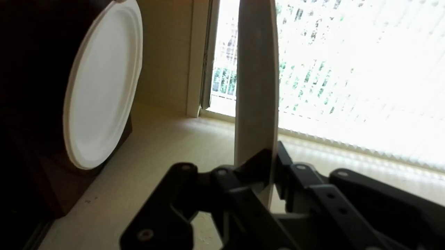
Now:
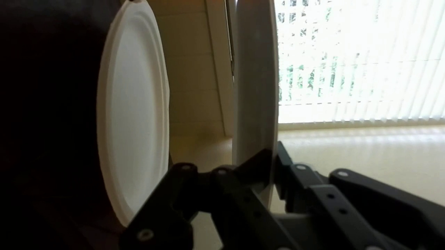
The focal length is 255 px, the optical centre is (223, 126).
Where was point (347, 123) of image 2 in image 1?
[288, 131]
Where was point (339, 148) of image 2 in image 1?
hidden
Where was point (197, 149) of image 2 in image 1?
[158, 119]
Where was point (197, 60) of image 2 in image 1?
[176, 44]
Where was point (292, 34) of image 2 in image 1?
hidden
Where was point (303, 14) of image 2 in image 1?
hidden
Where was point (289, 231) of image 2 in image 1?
on the gripper
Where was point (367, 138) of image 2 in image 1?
[298, 146]
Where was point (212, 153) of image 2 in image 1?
[170, 126]
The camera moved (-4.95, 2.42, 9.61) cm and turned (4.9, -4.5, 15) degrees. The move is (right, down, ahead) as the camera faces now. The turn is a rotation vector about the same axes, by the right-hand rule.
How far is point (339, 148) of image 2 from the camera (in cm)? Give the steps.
In image 1: hidden, so can't triangulate
Depth by eye ~ 53.9 cm
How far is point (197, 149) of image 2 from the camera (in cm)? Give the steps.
In image 1: (158, 119)
Lens distortion: small
Without the rotation = (158, 119) rotated by (-4.9, 4.5, -15) degrees = (182, 155)
Shift in x = 182 - 197 = -15 px
Pixels from centre = 182 - 223 = -41 px
Depth = (focal length * move right - pixels from centre * move ahead) / shift = (255 * (-4.95) - (-41) * 9.61) / (-15) = (-1262.25 - (-394.01)) / (-15) = -868.24 / (-15) = 57.9 cm
